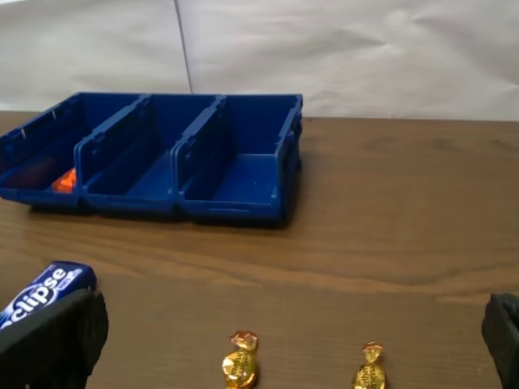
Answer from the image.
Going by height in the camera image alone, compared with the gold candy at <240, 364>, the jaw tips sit higher.
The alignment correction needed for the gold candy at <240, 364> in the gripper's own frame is 4 cm left and 16 cm down.
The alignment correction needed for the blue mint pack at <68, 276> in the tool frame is 18 cm left and 15 cm down.
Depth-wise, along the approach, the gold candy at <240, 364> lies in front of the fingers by 10 cm.
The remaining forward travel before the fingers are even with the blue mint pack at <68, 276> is 16 cm.
